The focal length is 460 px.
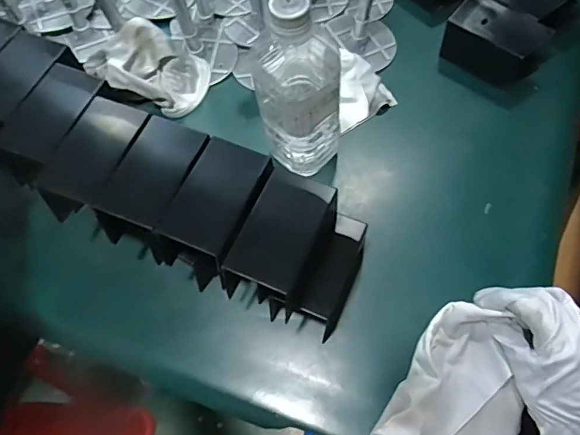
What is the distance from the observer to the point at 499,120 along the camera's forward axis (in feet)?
1.69

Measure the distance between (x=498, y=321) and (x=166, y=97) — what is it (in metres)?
0.41

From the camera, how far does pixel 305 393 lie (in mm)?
424

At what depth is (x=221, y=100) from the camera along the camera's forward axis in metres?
0.56

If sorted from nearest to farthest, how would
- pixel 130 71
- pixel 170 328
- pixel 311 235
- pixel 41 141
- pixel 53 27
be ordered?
1. pixel 311 235
2. pixel 41 141
3. pixel 170 328
4. pixel 130 71
5. pixel 53 27

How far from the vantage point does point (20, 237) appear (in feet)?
1.59

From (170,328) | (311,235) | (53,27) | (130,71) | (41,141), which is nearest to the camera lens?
(311,235)

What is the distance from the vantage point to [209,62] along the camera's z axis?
568mm

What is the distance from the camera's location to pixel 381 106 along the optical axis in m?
0.52

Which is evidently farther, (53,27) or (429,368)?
(53,27)

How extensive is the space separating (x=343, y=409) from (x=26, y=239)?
35.4 cm

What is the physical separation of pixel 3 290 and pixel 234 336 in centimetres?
23.4

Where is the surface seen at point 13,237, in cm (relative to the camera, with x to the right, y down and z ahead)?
(-27.9, 2.1, 48.6)

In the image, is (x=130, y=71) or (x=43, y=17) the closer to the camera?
(x=130, y=71)

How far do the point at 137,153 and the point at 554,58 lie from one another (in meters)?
0.46

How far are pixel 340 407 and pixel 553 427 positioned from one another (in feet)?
0.59

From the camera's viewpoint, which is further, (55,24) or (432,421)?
(55,24)

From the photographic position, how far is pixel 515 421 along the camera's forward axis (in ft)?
1.25

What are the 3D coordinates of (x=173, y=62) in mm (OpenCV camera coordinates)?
(-127, -172, 520)

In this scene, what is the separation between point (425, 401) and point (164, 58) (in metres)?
0.44

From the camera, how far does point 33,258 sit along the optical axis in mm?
474

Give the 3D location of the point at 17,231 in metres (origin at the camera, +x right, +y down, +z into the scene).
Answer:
(-0.276, 0.015, 0.489)

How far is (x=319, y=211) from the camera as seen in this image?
14.04 inches
